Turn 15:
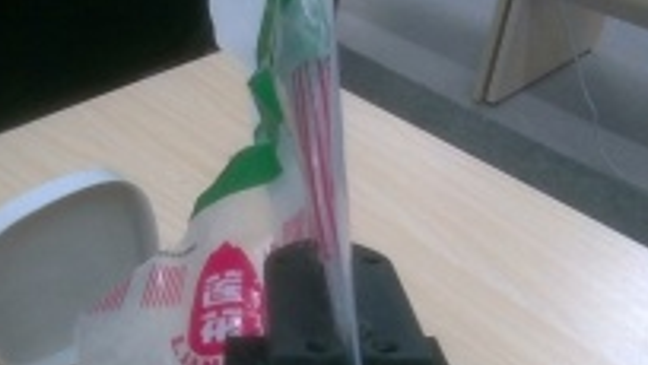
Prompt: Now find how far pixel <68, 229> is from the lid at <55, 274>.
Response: About 1.8 cm

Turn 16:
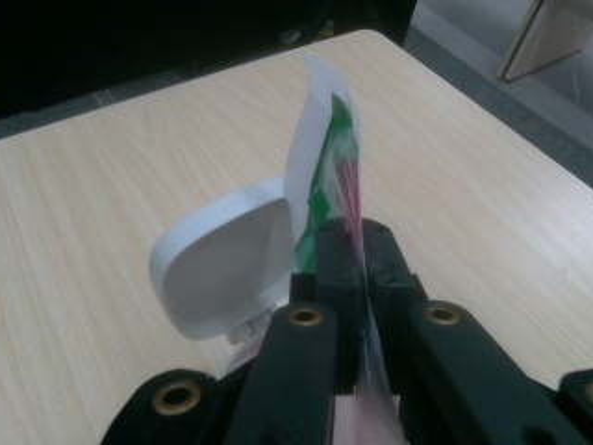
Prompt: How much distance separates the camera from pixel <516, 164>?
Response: About 41.9 cm

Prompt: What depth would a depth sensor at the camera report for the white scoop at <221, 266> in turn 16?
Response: About 15.9 cm

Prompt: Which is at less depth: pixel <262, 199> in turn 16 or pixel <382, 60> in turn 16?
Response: Pixel <262, 199> in turn 16

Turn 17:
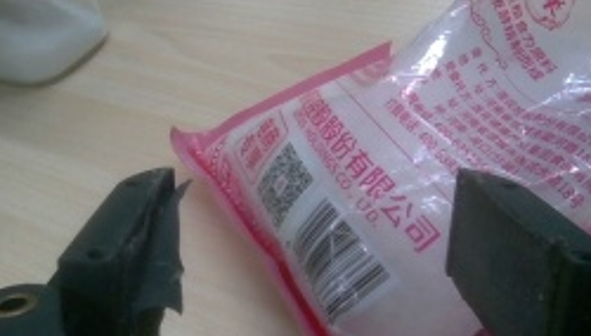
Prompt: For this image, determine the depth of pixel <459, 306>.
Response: About 13.3 cm

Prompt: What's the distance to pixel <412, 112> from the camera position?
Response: About 14.1 cm

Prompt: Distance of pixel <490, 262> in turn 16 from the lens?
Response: About 34.5 cm

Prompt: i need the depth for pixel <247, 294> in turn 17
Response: About 18.4 cm

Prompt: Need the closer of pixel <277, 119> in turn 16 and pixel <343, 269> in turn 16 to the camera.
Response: Pixel <343, 269> in turn 16

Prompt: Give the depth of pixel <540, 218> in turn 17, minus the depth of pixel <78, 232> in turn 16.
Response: -26.9 cm

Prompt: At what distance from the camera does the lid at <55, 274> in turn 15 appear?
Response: About 23.8 cm

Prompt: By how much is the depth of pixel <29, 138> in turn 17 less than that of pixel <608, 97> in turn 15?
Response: 172.1 cm

